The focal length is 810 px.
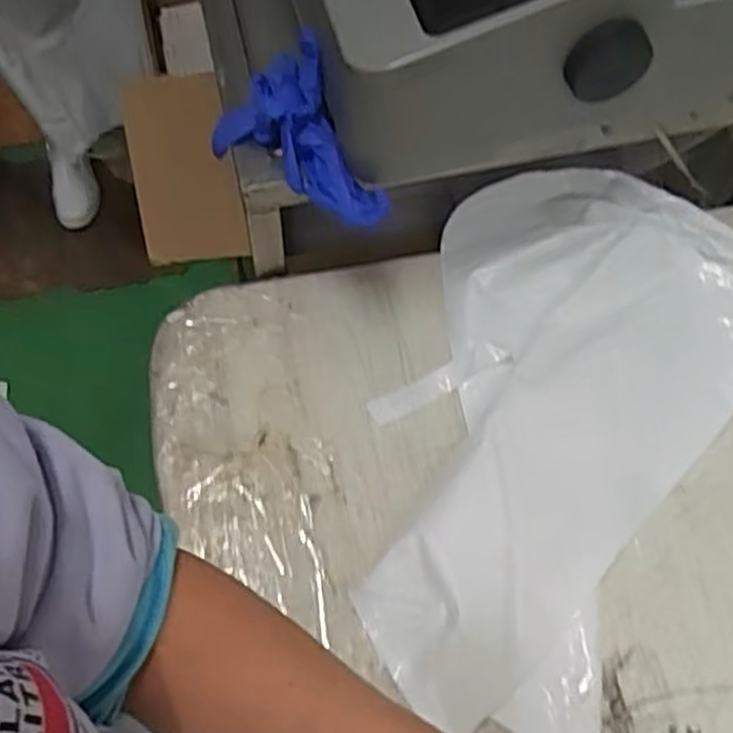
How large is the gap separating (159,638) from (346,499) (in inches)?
10.22

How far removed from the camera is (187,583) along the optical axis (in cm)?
33.6

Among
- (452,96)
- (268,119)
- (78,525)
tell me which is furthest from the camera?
(268,119)

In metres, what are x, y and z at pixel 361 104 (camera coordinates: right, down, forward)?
(-0.003, -0.157, 0.486)

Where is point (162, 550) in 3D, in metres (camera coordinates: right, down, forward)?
(-0.084, 0.075, 0.324)

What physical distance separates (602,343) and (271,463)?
258 mm

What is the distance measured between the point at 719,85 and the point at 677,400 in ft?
0.707

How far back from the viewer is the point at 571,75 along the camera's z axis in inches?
19.61

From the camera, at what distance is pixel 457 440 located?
1.934 ft

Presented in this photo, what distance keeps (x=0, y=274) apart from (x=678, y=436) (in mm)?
1408

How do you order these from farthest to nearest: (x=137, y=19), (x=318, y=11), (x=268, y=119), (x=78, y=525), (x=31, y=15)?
(x=137, y=19) → (x=31, y=15) → (x=318, y=11) → (x=268, y=119) → (x=78, y=525)

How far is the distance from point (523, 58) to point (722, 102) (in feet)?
0.586

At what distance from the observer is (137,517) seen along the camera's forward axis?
0.315 metres

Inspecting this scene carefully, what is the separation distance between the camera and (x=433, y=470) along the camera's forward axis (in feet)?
1.891

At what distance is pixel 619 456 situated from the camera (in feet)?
1.880

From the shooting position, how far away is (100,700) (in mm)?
297

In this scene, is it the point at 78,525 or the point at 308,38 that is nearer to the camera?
the point at 78,525

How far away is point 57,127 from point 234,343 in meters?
0.735

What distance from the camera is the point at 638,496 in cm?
56.8

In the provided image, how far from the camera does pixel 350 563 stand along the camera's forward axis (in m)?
0.552

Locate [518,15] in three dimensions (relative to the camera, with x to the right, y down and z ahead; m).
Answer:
(0.083, -0.193, 0.450)

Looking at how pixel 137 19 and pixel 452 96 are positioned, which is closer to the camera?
pixel 452 96

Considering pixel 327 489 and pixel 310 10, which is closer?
pixel 327 489
